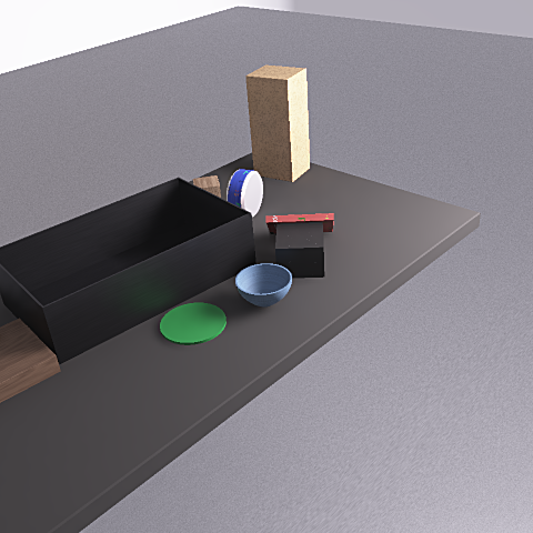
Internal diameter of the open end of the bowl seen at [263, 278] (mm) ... 77
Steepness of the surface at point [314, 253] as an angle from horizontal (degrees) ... 89
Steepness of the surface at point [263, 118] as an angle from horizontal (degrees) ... 90
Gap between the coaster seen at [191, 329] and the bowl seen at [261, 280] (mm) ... 35
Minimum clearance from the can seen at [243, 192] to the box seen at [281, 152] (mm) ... 109
